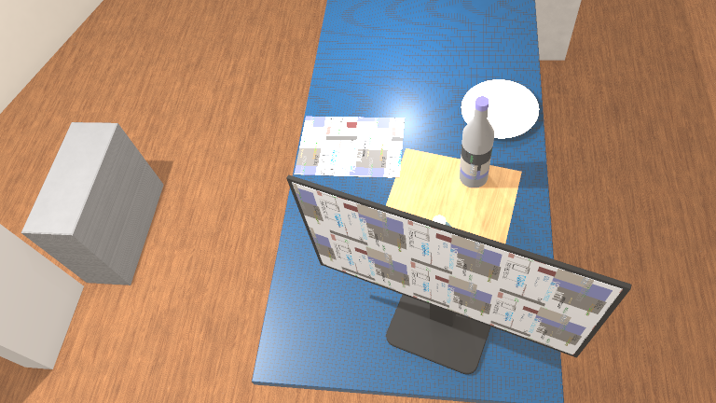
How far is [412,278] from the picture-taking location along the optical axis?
1128 millimetres

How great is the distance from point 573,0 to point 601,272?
1.23m

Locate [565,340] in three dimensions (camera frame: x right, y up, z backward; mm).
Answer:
(398, -267, -1069)

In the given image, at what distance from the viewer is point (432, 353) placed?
127.4 cm

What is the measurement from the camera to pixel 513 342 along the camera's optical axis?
4.185ft

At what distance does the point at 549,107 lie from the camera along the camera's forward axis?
8.918 feet

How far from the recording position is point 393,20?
187.1 cm

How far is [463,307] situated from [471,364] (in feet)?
0.62

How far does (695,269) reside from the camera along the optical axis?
2.22 meters

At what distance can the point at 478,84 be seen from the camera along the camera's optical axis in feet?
5.46

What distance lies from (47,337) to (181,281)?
549mm

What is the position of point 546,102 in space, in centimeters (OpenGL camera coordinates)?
(91.8, 48.3, -273.8)

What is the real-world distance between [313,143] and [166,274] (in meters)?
1.20

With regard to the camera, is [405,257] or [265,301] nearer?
[405,257]

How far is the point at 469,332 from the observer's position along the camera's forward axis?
1289mm

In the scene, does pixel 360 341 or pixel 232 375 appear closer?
pixel 360 341

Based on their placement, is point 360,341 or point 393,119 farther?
point 393,119
